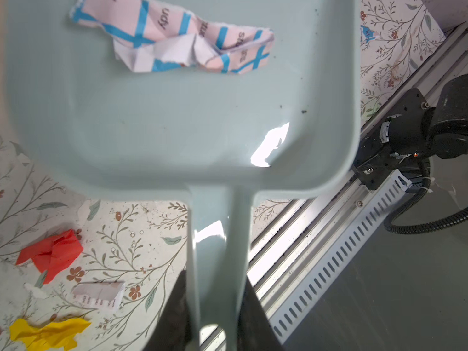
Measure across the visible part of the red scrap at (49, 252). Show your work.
Real span ≈ 4.2 cm
Opposite edges: (40, 241), (63, 269)
Apparent span = √((63 - 40)² + (269 - 241)²) = 36 px
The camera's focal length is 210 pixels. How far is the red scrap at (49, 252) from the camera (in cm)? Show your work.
Depth = focal length × real span / apparent span = 210 × 4.2 / 36 = 24.5 cm
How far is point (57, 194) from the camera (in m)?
0.276
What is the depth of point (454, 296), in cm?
37.8
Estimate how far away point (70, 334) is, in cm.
25.0
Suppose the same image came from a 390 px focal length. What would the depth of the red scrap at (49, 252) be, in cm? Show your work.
Depth = focal length × real span / apparent span = 390 × 4.2 / 36 = 45.5 cm
